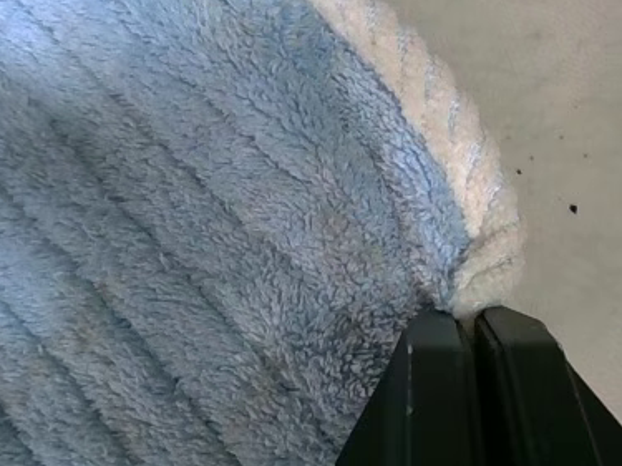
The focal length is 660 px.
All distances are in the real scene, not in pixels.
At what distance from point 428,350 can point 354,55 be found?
1.93 inches

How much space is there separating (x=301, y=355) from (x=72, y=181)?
4.5 cm

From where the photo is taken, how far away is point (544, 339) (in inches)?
2.99

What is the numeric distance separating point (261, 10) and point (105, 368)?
0.060 meters

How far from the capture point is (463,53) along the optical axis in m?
0.112

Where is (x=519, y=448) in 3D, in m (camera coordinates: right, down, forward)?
(0.020, 0.021, 0.061)

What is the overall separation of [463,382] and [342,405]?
2.5 centimetres

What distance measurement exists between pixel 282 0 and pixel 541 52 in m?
0.045

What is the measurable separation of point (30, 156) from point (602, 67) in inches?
3.83

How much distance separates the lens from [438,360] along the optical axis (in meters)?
0.073

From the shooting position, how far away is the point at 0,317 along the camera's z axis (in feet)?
0.328

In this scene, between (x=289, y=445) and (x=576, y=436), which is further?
(x=289, y=445)

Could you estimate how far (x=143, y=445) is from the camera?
0.090 meters

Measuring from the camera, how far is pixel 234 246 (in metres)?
0.100

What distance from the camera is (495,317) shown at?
83 mm

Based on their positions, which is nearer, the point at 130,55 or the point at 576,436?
the point at 576,436

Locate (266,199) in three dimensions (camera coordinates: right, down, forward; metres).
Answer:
(-0.007, -0.005, 0.102)

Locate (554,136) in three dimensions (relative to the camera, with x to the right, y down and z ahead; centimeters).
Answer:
(4.2, -1.7, 10.9)

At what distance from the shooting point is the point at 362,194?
0.321ft

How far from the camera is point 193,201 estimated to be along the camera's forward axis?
0.340 feet

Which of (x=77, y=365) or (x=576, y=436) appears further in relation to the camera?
(x=77, y=365)
